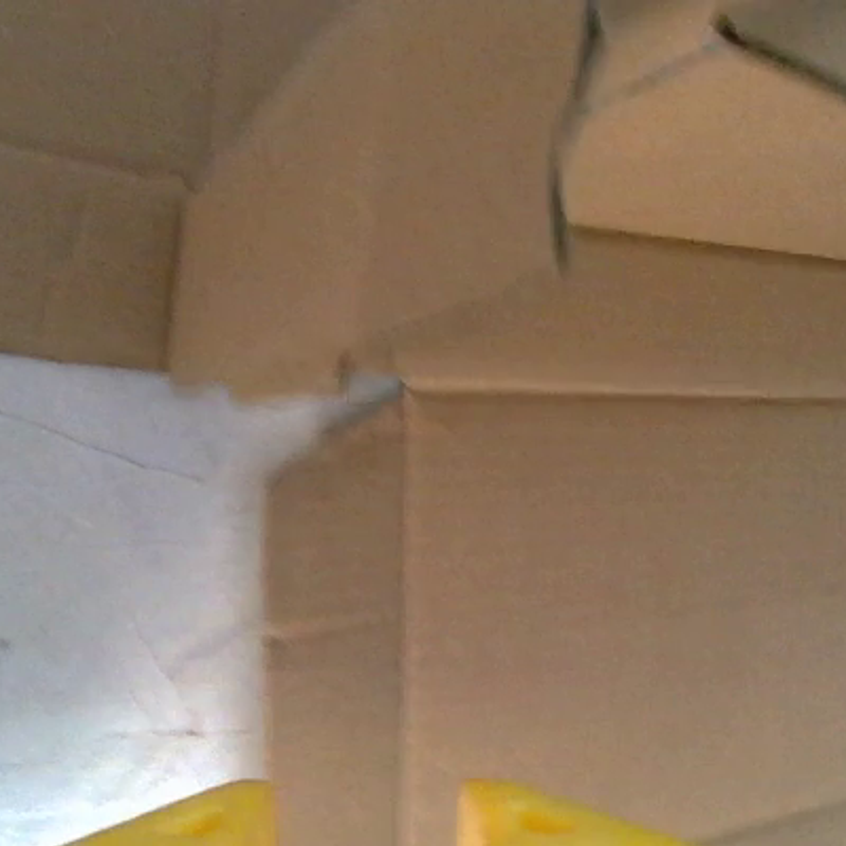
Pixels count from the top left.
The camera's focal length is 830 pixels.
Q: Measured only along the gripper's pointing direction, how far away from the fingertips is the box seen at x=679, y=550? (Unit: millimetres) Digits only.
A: 177
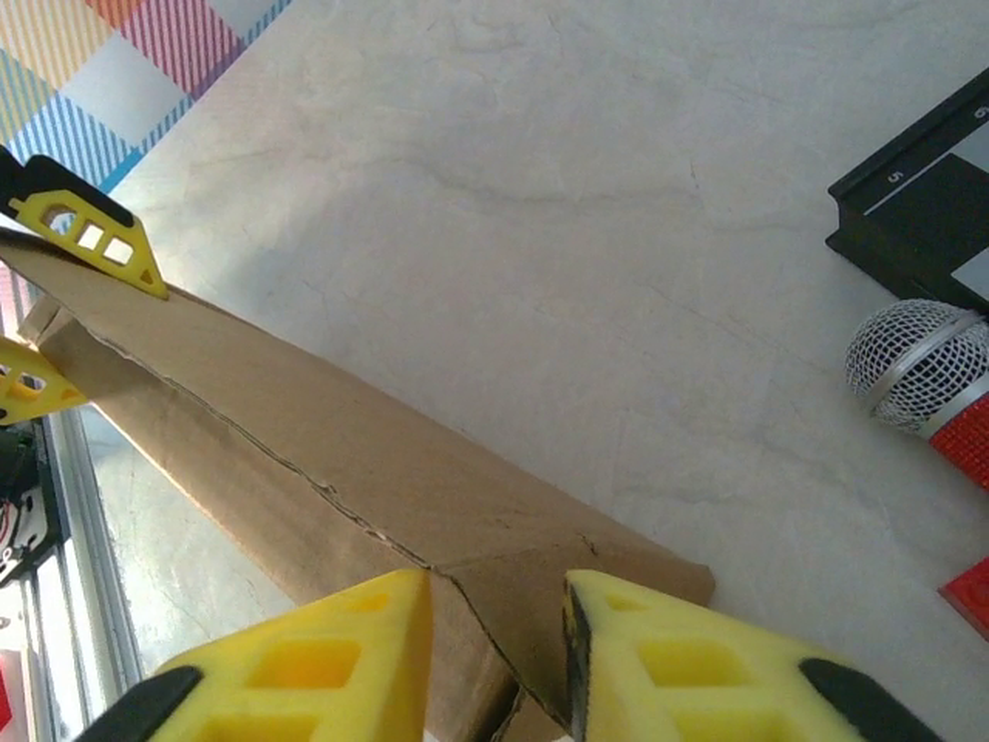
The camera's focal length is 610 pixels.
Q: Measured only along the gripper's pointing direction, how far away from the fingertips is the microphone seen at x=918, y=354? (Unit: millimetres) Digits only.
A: 125
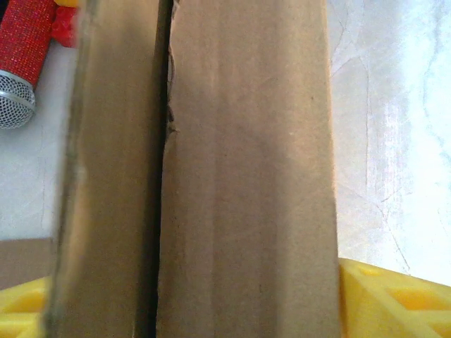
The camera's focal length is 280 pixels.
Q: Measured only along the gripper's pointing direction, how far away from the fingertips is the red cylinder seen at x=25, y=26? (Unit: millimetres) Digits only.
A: 219
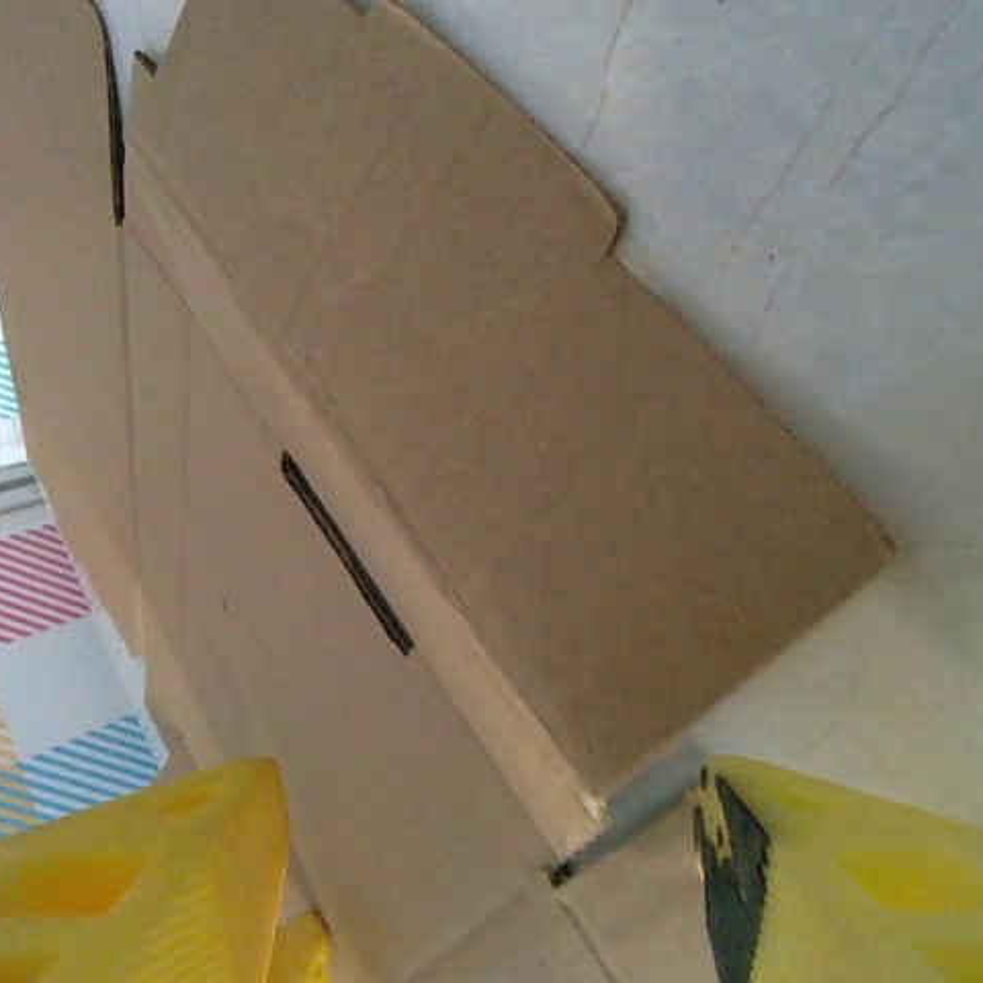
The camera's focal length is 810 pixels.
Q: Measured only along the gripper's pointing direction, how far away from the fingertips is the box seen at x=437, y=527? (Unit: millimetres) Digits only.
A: 36
